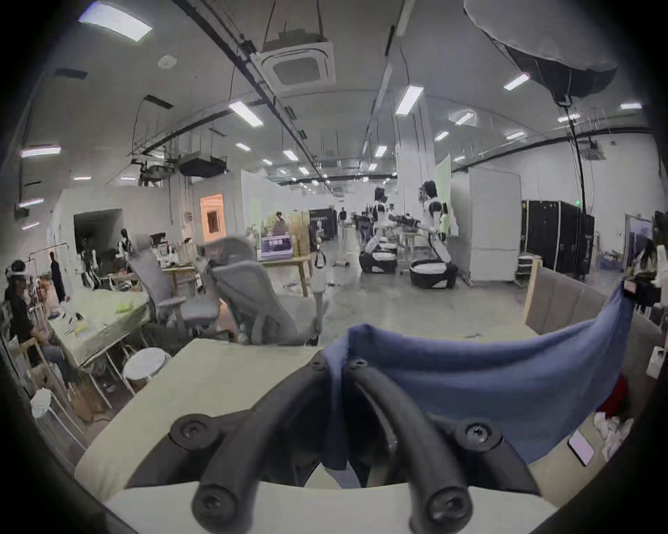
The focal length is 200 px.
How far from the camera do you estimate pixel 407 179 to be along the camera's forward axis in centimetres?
504.9

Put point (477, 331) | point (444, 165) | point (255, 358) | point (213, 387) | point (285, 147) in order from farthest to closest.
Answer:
point (285, 147) > point (444, 165) > point (477, 331) > point (255, 358) > point (213, 387)

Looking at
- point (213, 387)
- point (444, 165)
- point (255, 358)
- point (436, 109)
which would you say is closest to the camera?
point (213, 387)

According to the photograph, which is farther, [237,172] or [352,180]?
[352,180]

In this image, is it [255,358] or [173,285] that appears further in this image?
[173,285]

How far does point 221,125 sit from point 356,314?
731.0cm

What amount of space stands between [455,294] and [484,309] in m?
0.52

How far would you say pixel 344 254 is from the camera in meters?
5.19

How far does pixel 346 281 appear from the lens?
10.687ft

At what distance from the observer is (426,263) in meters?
2.76

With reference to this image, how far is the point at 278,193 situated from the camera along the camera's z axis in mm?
7640

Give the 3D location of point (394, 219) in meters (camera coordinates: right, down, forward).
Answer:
(1.001, -0.800, 3.185)

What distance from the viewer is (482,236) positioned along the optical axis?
7.852 feet

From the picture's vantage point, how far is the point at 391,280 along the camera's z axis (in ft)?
10.26

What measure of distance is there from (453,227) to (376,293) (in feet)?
5.85

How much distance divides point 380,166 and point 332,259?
4723 mm

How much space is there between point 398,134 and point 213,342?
6.30 m

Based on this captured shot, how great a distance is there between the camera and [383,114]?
497.9cm

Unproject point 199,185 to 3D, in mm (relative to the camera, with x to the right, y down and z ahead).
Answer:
(-5025, -3049, 5866)

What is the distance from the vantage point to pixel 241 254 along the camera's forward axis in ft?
2.28

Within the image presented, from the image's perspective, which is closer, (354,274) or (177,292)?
(177,292)

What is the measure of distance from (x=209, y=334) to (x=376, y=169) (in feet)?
25.01

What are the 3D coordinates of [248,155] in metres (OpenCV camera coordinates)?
(-3.294, -4.287, 6.367)
